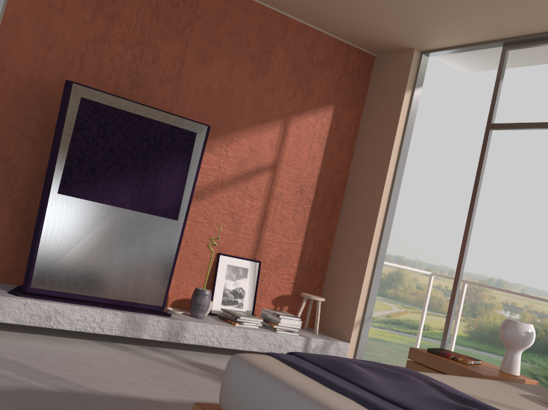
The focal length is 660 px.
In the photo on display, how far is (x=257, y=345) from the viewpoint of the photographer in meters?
5.66

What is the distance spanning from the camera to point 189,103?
5767 millimetres

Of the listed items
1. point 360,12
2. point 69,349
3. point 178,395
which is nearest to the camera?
point 178,395

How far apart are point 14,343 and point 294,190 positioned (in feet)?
9.60

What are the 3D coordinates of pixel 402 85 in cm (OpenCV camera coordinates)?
(125, -117, 636)

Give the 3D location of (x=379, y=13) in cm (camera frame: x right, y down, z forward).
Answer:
(91, -166, 562)

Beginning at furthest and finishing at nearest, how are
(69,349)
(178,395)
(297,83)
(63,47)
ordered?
(297,83), (63,47), (69,349), (178,395)

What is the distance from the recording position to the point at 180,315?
5489 millimetres

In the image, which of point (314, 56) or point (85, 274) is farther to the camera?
point (314, 56)

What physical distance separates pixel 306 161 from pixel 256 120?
2.24 feet

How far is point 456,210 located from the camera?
2272 centimetres

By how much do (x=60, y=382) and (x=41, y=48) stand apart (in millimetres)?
2603

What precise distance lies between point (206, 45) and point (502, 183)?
18.8 metres

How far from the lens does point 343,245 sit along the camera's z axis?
6585 millimetres

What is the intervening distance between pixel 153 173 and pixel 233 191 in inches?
41.2

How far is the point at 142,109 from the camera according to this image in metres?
5.14

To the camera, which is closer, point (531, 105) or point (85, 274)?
point (85, 274)

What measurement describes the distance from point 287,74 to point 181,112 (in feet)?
3.80

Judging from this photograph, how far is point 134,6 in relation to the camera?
5.44m

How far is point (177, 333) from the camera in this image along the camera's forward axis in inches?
207

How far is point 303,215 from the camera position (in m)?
6.50

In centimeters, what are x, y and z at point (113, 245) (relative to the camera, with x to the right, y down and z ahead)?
(-121, 30, 505)

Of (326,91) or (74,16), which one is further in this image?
(326,91)
